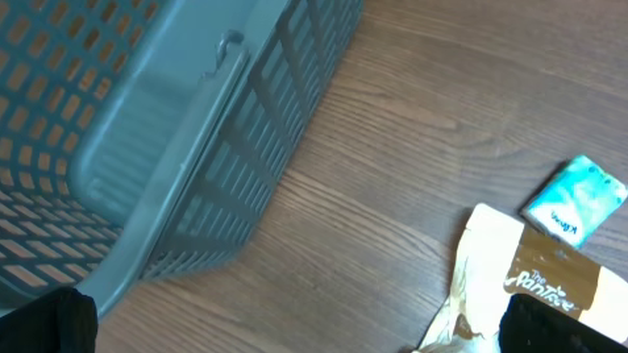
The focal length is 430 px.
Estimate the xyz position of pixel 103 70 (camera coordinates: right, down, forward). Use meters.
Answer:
(-0.235, -0.118, 0.461)

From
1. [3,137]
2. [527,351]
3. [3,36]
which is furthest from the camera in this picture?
[3,137]

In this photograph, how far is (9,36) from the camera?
35.9 cm

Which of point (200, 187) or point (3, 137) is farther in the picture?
point (3, 137)

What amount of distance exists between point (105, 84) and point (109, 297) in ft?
1.216

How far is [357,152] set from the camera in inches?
18.13

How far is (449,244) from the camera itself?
425 mm

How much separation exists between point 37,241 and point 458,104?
406 millimetres

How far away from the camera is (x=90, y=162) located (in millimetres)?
475

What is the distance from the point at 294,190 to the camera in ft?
1.510

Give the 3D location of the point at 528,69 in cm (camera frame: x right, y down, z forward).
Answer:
(22.6, -11.4, 45.7)

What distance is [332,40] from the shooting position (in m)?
0.374

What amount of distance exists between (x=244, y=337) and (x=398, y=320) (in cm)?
15.3

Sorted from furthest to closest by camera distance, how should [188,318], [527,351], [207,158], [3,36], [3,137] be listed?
[188,318], [3,137], [3,36], [207,158], [527,351]

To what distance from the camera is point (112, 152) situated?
47.8 cm

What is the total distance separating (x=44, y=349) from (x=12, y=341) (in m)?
0.011

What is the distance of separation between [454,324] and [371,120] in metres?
0.216

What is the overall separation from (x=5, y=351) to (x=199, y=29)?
486 mm

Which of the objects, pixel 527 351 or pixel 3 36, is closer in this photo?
pixel 527 351

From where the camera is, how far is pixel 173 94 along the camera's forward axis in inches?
19.14

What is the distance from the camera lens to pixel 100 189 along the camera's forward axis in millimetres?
470

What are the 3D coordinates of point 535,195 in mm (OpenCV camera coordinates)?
(214, 18, 425)
